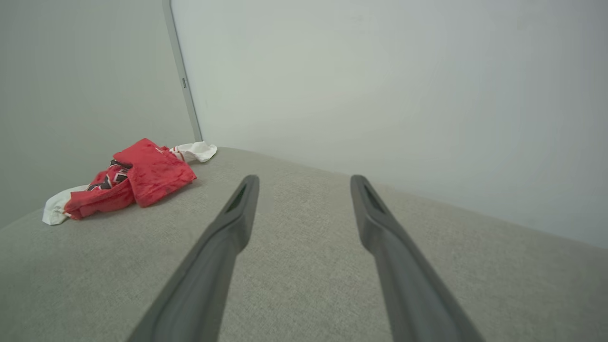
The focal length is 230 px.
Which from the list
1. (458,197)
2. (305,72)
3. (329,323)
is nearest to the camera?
(329,323)

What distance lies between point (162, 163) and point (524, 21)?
0.625 metres

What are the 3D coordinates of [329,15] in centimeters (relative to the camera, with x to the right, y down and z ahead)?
(6.1, -34.4, 51.4)

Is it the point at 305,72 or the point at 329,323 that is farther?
the point at 305,72

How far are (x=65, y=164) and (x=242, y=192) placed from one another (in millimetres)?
908

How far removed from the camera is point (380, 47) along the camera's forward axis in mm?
478

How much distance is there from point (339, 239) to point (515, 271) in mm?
178

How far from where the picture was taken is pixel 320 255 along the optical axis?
25.0 centimetres

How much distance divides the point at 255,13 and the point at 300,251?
64.8 centimetres

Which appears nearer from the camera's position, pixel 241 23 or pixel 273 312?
pixel 273 312

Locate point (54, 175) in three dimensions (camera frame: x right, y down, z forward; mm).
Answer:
(-743, 22, 658)

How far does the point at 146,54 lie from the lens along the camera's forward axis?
779 millimetres

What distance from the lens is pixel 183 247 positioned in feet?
0.889

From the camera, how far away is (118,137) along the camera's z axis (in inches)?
30.61

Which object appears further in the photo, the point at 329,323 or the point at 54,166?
the point at 54,166

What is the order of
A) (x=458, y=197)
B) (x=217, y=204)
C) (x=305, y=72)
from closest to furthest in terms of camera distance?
(x=217, y=204), (x=458, y=197), (x=305, y=72)

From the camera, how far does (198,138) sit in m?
1.026

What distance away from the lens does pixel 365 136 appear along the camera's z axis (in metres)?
0.568

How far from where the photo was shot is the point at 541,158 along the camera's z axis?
38.6 cm

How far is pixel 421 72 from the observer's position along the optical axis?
0.451 m

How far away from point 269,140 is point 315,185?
1.348 ft

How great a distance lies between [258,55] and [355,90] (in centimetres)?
32.0

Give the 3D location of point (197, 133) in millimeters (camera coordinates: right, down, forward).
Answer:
(-463, -152, 1016)
